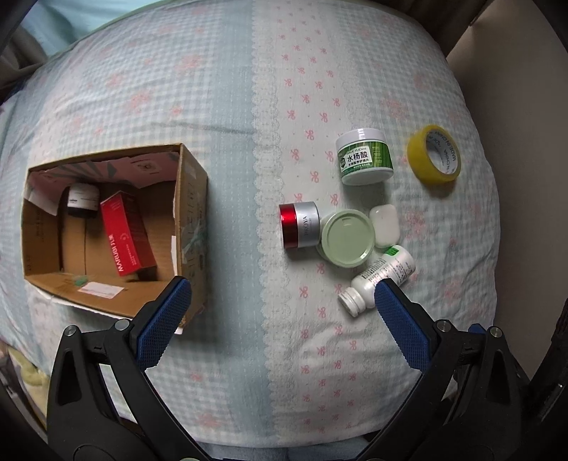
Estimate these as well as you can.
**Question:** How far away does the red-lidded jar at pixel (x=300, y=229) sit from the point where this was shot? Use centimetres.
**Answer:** 23.4 cm

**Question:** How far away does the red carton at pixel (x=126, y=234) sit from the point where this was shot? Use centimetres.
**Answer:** 21.7 cm

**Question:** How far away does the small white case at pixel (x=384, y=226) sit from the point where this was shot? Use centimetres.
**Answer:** 27.2 cm

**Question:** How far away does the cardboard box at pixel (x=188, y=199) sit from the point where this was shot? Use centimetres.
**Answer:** 19.6 cm

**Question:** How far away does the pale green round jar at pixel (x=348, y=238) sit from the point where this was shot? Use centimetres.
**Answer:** 24.7 cm

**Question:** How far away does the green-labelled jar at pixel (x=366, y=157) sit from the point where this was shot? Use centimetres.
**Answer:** 23.0 cm

